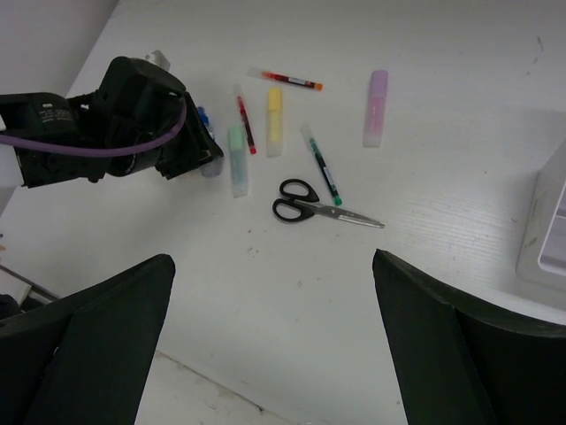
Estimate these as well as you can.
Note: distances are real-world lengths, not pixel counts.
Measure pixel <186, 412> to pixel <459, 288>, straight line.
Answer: Approximately 383 millimeters
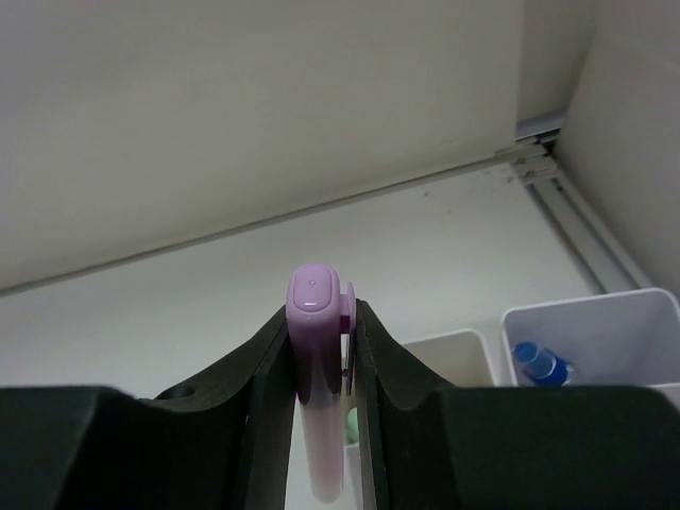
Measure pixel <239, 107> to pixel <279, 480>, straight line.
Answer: Approximately 449 millimeters
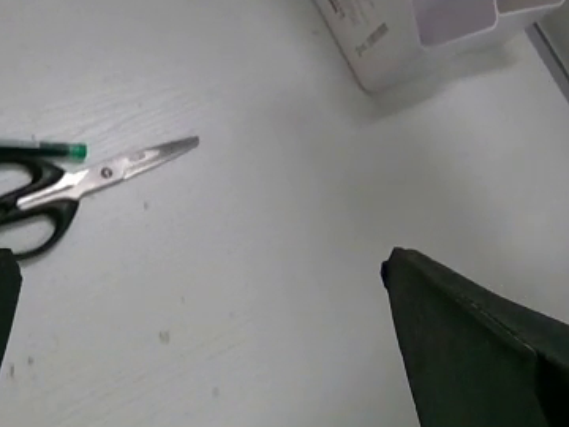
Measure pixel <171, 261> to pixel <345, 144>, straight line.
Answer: Approximately 172 millimeters
